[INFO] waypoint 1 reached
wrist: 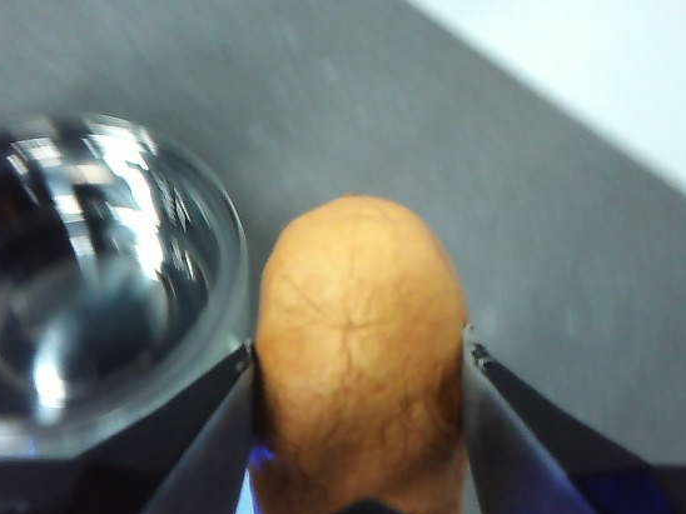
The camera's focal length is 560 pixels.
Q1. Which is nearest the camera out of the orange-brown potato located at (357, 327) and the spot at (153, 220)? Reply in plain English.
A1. The orange-brown potato located at (357, 327), by the look of it.

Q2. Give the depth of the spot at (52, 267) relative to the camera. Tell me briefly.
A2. 47.7 cm, roughly.

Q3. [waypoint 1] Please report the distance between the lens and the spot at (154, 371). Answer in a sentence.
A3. The camera is 35.5 cm from the spot at (154, 371).

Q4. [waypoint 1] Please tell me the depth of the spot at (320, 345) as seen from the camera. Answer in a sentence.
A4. That's 10.9 cm.

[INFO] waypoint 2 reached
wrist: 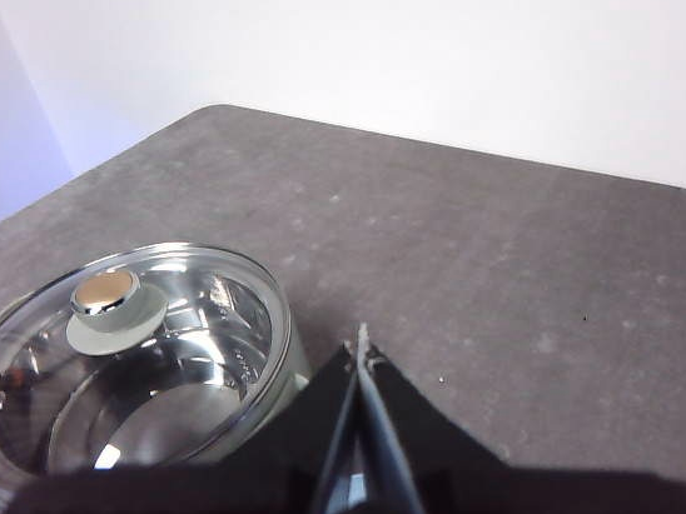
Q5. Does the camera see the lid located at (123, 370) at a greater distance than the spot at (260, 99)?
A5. no

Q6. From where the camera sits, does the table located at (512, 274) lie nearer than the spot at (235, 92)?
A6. yes

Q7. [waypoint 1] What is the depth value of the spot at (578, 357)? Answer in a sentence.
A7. I'd say 53.3 cm.

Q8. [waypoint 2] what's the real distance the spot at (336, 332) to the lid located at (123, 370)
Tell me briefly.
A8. roughly 20.7 cm

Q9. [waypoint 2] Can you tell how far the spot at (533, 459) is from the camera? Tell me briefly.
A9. 45.8 cm.

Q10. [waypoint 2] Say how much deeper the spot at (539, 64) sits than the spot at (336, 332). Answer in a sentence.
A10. It's 13.4 cm farther away.

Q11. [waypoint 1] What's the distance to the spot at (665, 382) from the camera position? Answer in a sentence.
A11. That's 53.5 cm.

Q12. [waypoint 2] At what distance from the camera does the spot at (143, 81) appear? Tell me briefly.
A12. Around 118.5 cm.

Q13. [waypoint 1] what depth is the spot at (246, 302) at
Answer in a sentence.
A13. It's 39.4 cm away.

